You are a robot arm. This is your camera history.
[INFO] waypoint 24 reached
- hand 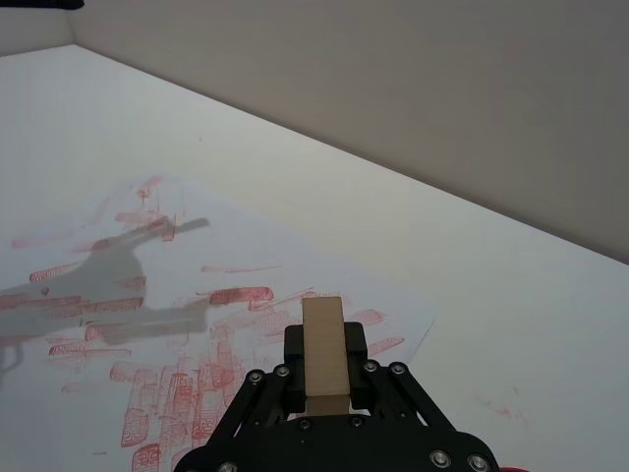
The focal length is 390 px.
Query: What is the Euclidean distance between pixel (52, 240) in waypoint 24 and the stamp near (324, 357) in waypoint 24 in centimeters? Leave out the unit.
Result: 25.2
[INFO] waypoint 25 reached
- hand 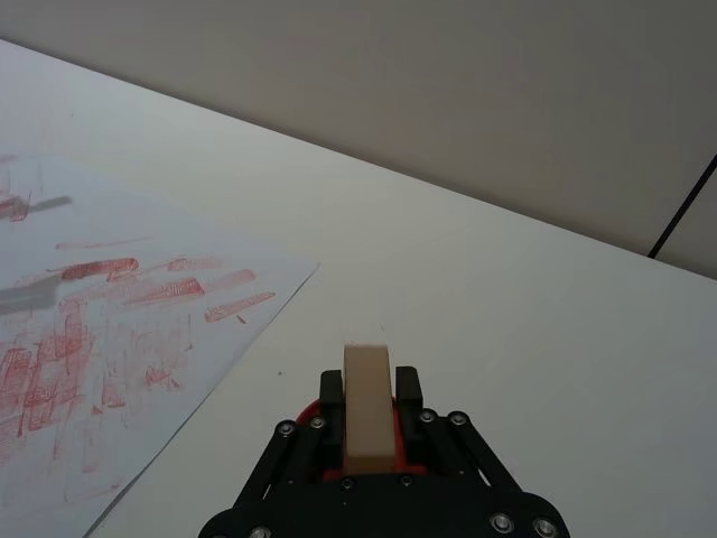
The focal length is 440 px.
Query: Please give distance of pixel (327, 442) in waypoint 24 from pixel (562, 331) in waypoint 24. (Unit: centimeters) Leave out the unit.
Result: 22.7
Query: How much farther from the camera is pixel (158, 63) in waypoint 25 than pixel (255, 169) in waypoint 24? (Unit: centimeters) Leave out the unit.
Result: 6.6
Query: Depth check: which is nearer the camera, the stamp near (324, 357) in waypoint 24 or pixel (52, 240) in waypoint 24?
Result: stamp near (324, 357) in waypoint 24
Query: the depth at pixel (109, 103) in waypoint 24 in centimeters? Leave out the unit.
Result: 49.2
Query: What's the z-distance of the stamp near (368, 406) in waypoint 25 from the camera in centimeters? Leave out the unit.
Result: 15.4
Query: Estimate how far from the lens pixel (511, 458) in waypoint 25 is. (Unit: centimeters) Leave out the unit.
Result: 21.1
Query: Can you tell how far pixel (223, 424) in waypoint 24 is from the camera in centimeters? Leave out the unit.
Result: 11.9
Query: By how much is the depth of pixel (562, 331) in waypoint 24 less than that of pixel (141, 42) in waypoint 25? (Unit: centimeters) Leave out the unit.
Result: 19.1
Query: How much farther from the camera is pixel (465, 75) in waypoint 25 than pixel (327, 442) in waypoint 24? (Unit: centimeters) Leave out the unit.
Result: 21.5
